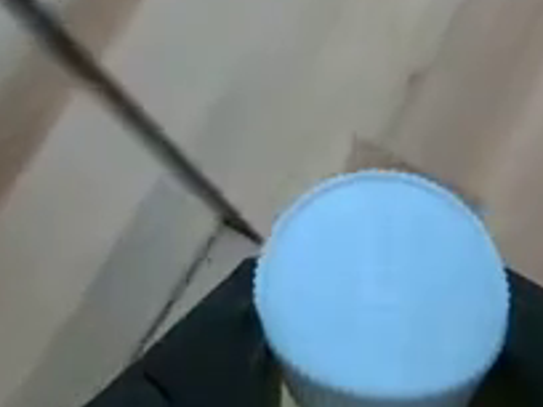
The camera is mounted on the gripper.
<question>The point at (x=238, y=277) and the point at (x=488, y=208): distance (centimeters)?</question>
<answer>approx 14.5 centimeters</answer>
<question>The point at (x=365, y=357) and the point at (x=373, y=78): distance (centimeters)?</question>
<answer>approx 18.0 centimeters</answer>
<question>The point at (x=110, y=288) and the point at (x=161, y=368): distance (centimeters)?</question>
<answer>approx 18.2 centimeters</answer>
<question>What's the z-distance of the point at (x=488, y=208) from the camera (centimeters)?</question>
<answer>23.1 centimeters, roughly.</answer>
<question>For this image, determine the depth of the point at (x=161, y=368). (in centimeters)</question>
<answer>7.6 centimeters from the camera.</answer>
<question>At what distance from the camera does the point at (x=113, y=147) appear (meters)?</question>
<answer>The point at (x=113, y=147) sits about 0.270 meters away.</answer>
